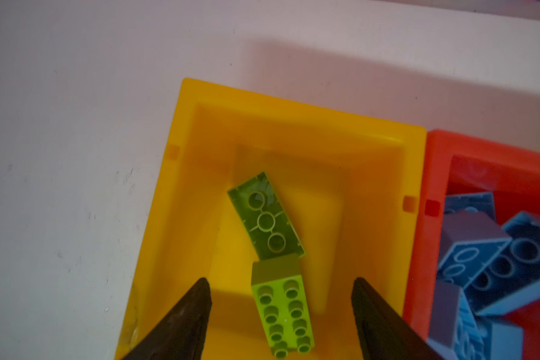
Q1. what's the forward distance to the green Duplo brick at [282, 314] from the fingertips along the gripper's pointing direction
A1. 17 mm more.

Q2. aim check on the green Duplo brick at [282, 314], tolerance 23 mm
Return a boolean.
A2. False

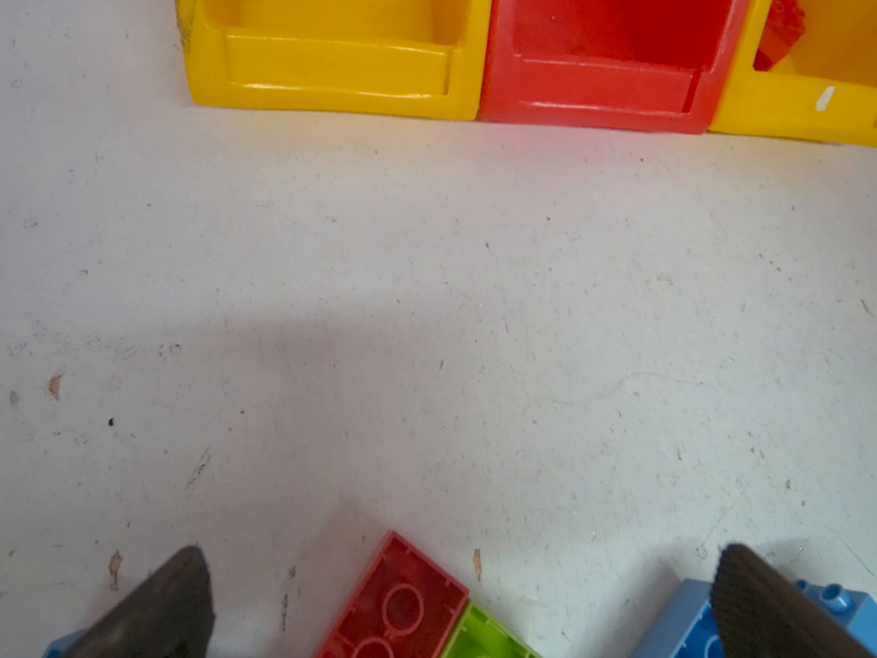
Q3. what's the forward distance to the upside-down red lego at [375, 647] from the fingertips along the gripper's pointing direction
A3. 38 mm more.

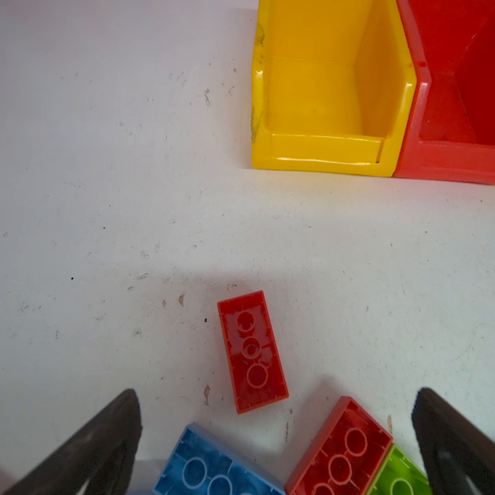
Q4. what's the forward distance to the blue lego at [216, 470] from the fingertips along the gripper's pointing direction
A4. 27 mm more.

